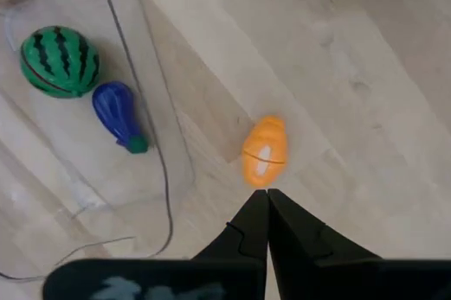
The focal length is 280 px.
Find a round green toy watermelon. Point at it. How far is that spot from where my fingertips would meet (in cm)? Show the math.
Where the fingertips would meet: at (265, 200), depth ≈ 10.9 cm
Round green toy watermelon: at (59, 55), depth ≈ 22.7 cm
Forward = object depth - fingertip depth = 22.7 - 10.9 = 11.8 cm
Right of the fingertips ≈ -15.7 cm
Down from the fingertips ≈ -9.8 cm
Straight-line distance = √(forward² + right² + down²) = √(11.8² + (-15.7)² + (-9.8)²) = 21.9 cm
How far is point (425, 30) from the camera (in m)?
0.249
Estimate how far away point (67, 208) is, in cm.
32.6
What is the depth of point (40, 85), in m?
0.233
